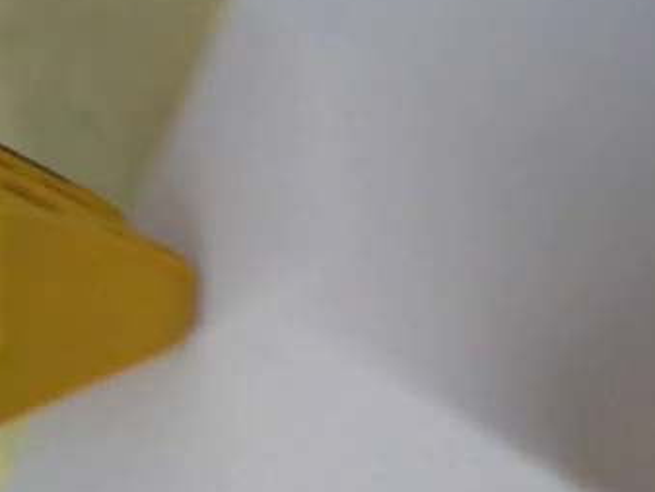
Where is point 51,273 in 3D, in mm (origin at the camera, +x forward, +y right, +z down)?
(119, -41, 4)

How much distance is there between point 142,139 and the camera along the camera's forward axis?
0.173 metres

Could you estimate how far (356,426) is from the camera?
0.137 m

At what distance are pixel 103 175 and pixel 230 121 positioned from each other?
0.157 feet

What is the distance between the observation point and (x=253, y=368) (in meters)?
0.155

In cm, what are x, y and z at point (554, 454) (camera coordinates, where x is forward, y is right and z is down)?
(10.9, 3.4, 3.1)

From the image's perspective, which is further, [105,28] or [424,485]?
[105,28]

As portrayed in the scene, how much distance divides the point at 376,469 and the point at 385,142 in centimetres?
5.8

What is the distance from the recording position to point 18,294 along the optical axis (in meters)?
0.115

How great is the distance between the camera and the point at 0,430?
0.248 metres

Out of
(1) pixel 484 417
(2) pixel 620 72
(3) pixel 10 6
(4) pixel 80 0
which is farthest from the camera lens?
(3) pixel 10 6

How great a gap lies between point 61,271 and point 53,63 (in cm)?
9.1

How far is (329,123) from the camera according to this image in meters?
0.134

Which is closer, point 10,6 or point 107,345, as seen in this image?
point 107,345

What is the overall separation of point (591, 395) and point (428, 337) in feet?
0.096

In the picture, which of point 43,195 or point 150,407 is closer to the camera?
point 43,195

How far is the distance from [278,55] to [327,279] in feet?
0.133

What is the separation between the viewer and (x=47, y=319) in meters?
0.120

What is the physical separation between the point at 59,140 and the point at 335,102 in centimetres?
9.4

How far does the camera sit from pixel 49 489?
22.9 cm

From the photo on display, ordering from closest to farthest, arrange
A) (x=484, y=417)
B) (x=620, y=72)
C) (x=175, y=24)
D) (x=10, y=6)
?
(x=620, y=72) < (x=484, y=417) < (x=175, y=24) < (x=10, y=6)

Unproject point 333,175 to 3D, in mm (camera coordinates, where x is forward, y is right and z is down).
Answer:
(134, 1, -12)

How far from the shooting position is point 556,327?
0.107 metres
